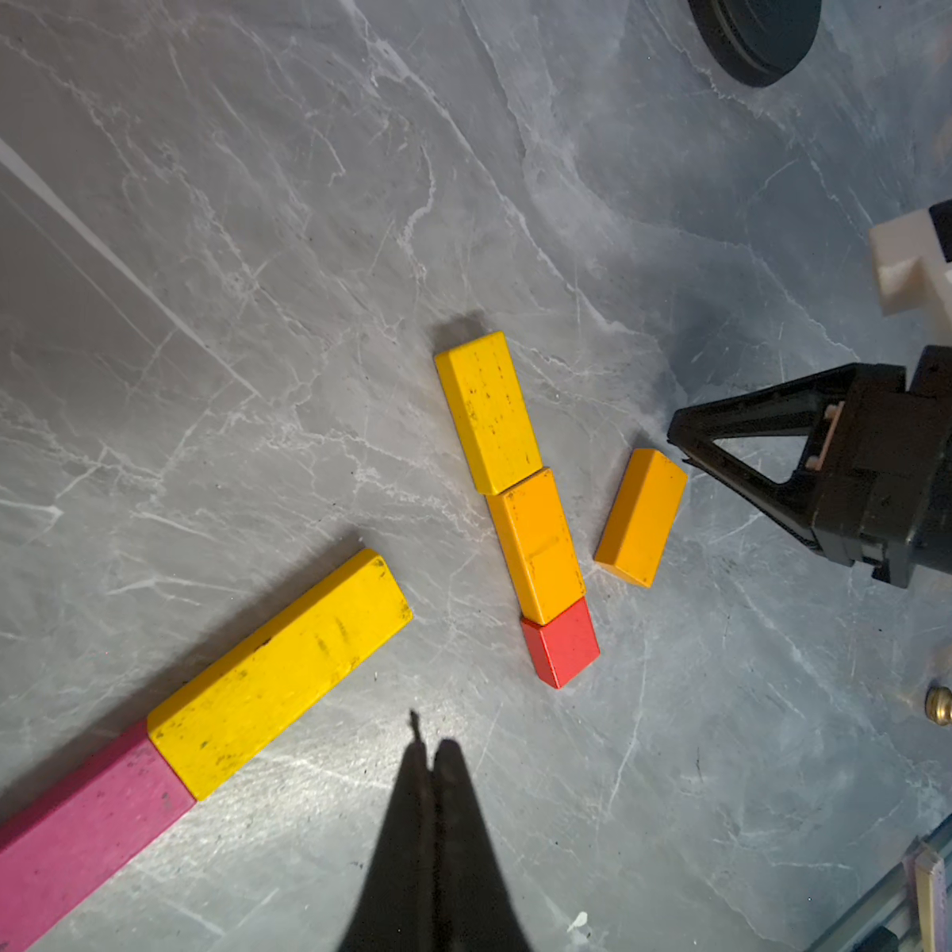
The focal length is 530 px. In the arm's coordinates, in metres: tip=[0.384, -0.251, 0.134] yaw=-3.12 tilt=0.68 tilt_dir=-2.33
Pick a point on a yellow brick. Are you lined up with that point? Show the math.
Yellow brick: pixel (486, 412)
Spot straight below the gripper: (291, 623)
Gap right in the picture ≈ 0.080 m
Gap up in the picture ≈ 0.072 m
Picture right, in the arm's axes = (cos(yaw), sin(yaw)) = (cos(-3.12), sin(-3.12)) = (-1.000, -0.022)
Picture up, in the arm's axes = (-sin(yaw), cos(yaw)) = (0.022, -1.000)
Move = gap right * picture right + gap up * picture up = 0.080 * (-1.000, -0.022) + 0.072 * (0.022, -1.000) = (-0.078, -0.074) m
Target = tip + move = (0.384, -0.251) + (-0.078, -0.074) = (0.306, -0.325) m
Distance to move = sqrt((-0.078)^2 + (-0.074)^2) = 0.108 m
Lined up (within 0.02 m)? 0.108 >= 0.02, so no
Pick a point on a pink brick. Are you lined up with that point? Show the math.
Pink brick: pixel (61, 833)
Spot straight below the gripper: (291, 623)
Gap right in the picture ≈ -0.067 m
Gap up in the picture ≈ -0.050 m
Picture right, in the arm's axes = (cos(yaw), sin(yaw)) = (cos(-3.12), sin(-3.12)) = (-1.000, -0.022)
Picture up, in the arm's axes = (-sin(yaw), cos(yaw)) = (0.022, -1.000)
Move = gap right * picture right + gap up * picture up = -0.067 * (-1.000, -0.022) + (-0.050) * (0.022, -1.000) = (0.066, 0.051) m
Target = tip + move = (0.384, -0.251) + (0.066, 0.051) = (0.450, -0.200) m
Distance to move = sqrt(0.066^2 + 0.051^2) = 0.083 m
Lined up (within 0.02 m)? 0.083 >= 0.02, so no
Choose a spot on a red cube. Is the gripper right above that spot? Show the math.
Red cube: pixel (561, 642)
Spot straight below the gripper: (291, 623)
Gap right in the picture ≈ 0.121 m
Gap up in the picture ≈ -0.026 m
Picture right, in the arm's axes = (cos(yaw), sin(yaw)) = (cos(-3.12), sin(-3.12)) = (-1.000, -0.022)
Picture up, in the arm's axes = (-sin(yaw), cos(yaw)) = (0.022, -1.000)
Move = gap right * picture right + gap up * picture up = 0.121 * (-1.000, -0.022) + (-0.026) * (0.022, -1.000) = (-0.122, 0.023) m
Target = tip + move = (0.384, -0.251) + (-0.122, 0.023) = (0.262, -0.228) m
Distance to move = sqrt((-0.122)^2 + 0.023^2) = 0.124 m
Lined up (within 0.02 m)? 0.124 >= 0.02, so no
